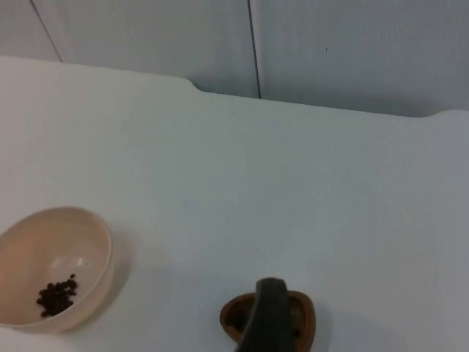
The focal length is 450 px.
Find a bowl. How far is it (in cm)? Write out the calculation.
Pixel: (55, 265)
Endpoints: (57, 207), (57, 333)
Span in the image = 333 − 207 = 126 px
True span ≈ 14.2 cm
Depth = focal length × true span / span in the image = 450 × 14.2 / 126 = 50.7 cm
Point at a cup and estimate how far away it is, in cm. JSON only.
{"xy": [300, 317], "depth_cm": 44.1}
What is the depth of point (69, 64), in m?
0.854
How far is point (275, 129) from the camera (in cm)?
65.2
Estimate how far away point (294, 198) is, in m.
0.561
